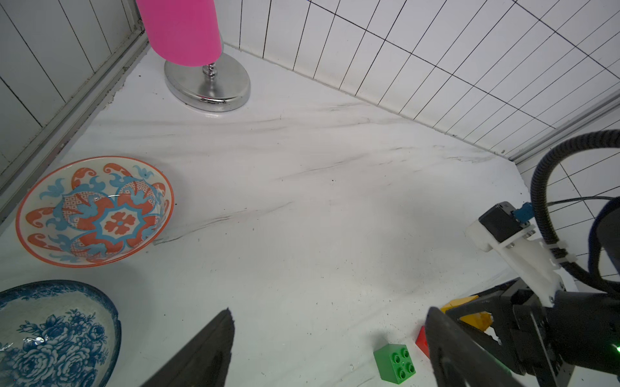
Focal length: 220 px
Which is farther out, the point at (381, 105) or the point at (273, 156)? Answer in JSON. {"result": "point at (381, 105)"}
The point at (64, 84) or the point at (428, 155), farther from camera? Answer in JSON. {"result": "point at (428, 155)"}
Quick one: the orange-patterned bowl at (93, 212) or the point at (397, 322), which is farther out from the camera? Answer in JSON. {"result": "point at (397, 322)"}
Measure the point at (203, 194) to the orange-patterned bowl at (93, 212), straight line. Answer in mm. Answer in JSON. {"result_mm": 116}
